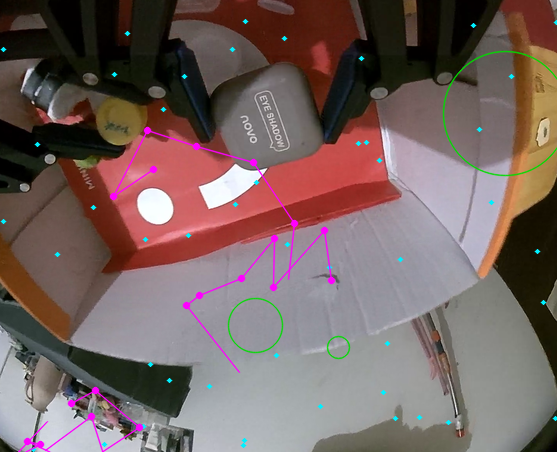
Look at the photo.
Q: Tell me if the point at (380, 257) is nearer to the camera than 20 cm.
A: Yes
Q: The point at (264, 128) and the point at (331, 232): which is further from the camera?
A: The point at (331, 232)
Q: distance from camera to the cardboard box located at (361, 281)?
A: About 11.6 cm
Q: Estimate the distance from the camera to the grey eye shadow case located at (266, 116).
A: About 9.7 cm
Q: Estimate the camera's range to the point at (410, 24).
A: About 7.1 cm
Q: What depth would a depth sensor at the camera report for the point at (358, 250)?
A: About 13.1 cm
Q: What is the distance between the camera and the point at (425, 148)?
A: About 10.9 cm
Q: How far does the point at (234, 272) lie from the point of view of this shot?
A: About 14.8 cm
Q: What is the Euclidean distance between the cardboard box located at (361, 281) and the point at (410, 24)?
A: About 13.5 cm
